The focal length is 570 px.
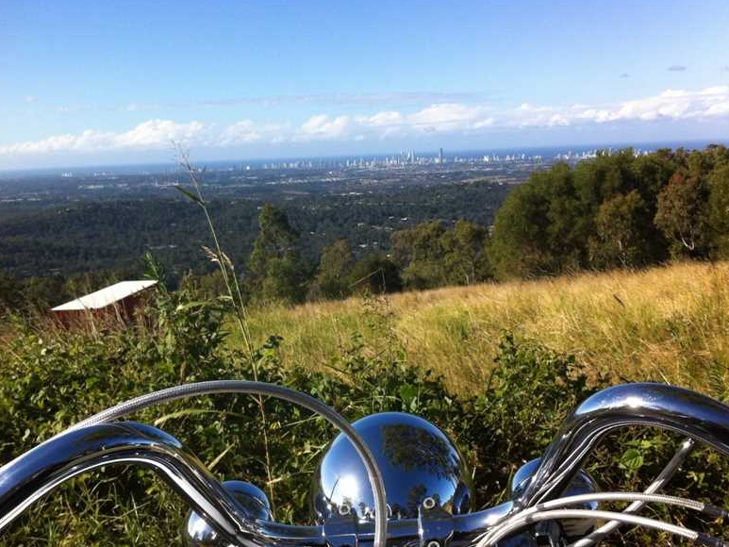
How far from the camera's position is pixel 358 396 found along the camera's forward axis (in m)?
2.75

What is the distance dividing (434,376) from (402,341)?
28.9 inches

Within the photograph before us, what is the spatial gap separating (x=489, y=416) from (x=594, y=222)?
101 ft

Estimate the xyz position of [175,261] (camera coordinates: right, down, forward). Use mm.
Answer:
(-1591, -101, 4845)

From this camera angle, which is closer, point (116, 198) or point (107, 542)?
point (107, 542)

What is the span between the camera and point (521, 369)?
2.62m

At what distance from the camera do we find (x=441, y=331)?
445 centimetres

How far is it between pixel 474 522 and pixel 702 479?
5.36 ft

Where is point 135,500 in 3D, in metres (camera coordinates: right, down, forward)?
(-0.94, 0.93, 2.37)

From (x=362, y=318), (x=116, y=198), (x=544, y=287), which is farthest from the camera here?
(x=116, y=198)

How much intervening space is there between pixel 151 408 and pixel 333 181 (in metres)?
33.2

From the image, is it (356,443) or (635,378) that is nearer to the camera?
(356,443)

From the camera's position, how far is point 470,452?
2374 mm

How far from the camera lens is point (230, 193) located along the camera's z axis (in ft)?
23.4

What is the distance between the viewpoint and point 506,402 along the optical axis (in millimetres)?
2508

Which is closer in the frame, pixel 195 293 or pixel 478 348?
pixel 195 293

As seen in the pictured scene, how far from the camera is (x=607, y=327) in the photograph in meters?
3.72

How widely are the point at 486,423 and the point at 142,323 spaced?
8.39 feet

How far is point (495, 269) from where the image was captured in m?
34.3

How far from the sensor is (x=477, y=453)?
7.99 ft

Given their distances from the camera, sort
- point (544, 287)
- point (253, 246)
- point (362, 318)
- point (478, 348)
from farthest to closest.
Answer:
point (253, 246) → point (544, 287) → point (362, 318) → point (478, 348)

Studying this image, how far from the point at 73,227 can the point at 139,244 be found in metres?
9.83

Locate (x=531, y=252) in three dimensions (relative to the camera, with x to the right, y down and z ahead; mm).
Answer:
(9402, -1200, 32072)
